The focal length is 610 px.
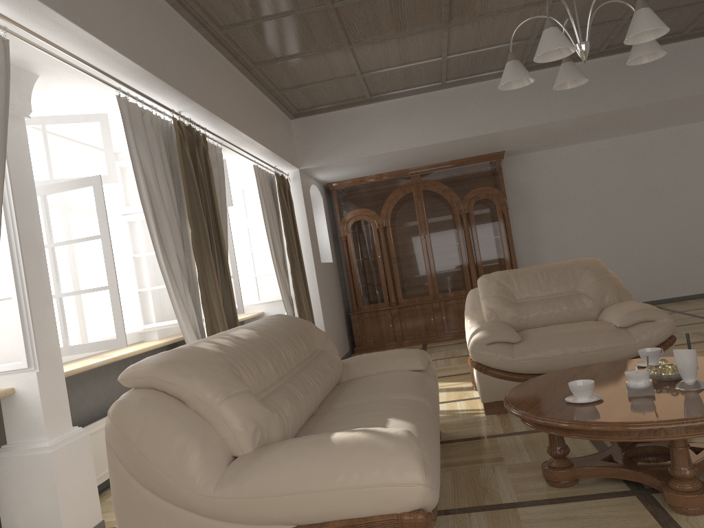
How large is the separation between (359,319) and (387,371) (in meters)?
4.54

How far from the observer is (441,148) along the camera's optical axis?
6937 millimetres

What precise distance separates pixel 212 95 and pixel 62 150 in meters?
1.07

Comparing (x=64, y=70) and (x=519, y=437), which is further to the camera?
(x=519, y=437)

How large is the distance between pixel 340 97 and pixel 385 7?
2.09 m

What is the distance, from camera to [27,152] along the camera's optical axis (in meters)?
2.98

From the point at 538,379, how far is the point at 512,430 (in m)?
0.68

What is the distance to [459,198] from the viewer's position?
7.94 m

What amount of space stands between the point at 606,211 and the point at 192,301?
6.37 meters

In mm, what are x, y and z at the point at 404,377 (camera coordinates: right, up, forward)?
(281, -604, 3255)

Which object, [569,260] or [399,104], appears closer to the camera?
[569,260]

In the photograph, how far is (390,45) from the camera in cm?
510

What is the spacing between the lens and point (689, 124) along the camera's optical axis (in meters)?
8.06

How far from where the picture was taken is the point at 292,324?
336cm

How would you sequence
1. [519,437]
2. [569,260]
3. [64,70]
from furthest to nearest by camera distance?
1. [569,260]
2. [519,437]
3. [64,70]

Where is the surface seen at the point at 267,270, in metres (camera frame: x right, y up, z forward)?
(-0.94, -0.07, 6.82)

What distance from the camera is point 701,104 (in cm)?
678

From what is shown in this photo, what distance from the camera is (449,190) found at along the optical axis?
26.1ft

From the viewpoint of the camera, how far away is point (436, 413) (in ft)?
9.43

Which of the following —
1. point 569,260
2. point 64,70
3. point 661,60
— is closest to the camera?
point 64,70

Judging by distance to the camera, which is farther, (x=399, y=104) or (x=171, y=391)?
(x=399, y=104)

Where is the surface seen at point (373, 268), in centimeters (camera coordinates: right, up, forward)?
(29, -6, 810)

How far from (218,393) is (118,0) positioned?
83.9 inches
